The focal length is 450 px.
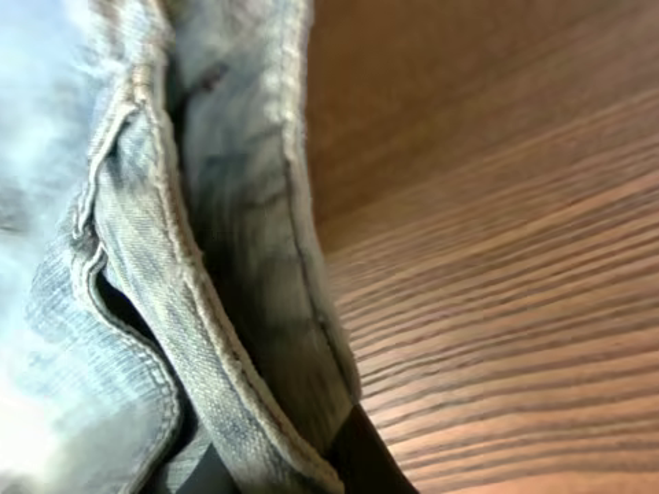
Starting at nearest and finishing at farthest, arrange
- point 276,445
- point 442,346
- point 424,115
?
1. point 276,445
2. point 424,115
3. point 442,346

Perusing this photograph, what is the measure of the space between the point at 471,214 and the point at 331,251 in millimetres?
59

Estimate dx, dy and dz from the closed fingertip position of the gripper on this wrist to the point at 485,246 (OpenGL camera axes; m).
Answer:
(0.063, 0.035, -0.072)

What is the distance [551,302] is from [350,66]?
0.369 feet

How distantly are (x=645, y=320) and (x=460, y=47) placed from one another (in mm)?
111

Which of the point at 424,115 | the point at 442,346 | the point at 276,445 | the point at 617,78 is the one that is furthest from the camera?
the point at 442,346

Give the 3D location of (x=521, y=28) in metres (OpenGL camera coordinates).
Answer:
(0.059, 0.068, -0.141)

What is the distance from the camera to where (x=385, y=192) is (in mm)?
174

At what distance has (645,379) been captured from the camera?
0.162 metres

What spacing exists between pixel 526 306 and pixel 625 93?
0.076m

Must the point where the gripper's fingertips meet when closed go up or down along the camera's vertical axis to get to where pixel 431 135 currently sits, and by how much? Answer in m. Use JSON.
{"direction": "up", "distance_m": 0.074}

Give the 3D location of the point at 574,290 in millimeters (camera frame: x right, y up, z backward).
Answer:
(86, -15, -161)

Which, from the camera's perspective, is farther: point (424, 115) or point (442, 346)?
point (442, 346)

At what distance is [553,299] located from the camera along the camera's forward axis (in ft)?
0.539

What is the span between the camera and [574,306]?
0.162 metres

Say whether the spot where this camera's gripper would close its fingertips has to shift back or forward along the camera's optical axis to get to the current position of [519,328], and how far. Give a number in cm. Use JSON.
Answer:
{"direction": "forward", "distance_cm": 7.7}

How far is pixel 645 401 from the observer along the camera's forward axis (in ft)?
0.539

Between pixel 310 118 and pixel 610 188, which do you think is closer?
pixel 610 188

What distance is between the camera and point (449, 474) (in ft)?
0.674

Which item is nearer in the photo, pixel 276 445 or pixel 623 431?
pixel 276 445

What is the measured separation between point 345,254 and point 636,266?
10.1 cm

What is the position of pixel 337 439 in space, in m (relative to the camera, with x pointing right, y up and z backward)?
(0.001, -0.030, -0.070)

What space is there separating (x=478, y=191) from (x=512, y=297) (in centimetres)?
4.2

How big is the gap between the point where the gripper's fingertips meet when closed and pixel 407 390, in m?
0.115

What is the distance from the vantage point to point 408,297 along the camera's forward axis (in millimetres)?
185

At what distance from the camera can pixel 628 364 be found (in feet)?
0.533

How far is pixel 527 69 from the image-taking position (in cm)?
14.4
